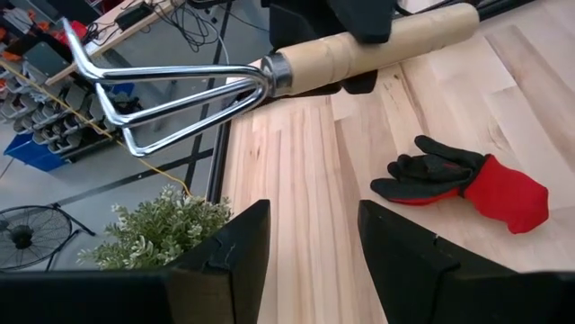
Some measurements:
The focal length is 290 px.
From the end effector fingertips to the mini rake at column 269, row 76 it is 0.054 m.
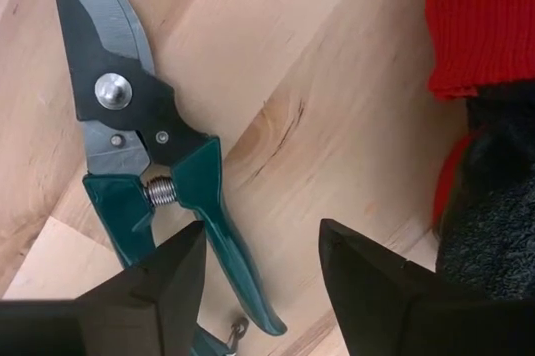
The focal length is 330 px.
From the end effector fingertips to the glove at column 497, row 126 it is 0.072 m.
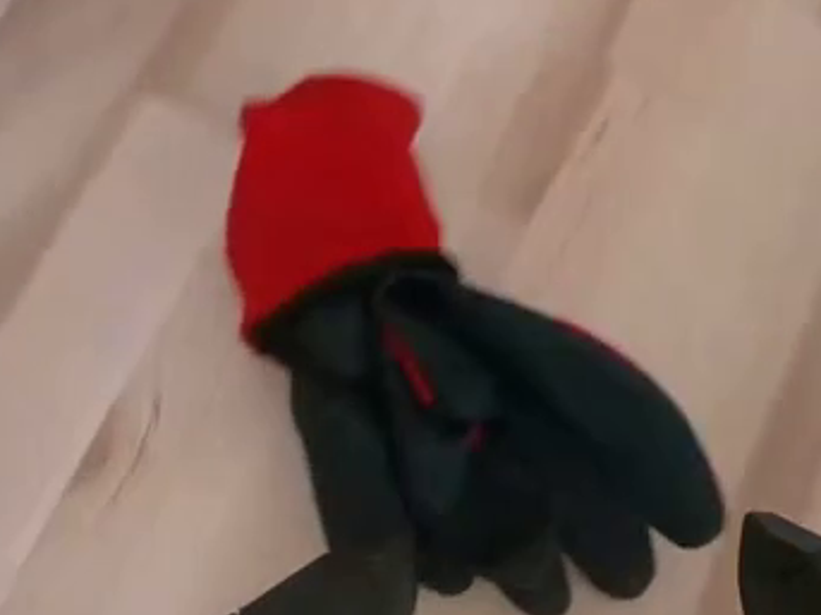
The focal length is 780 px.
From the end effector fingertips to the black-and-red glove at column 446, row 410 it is 0.113 m.
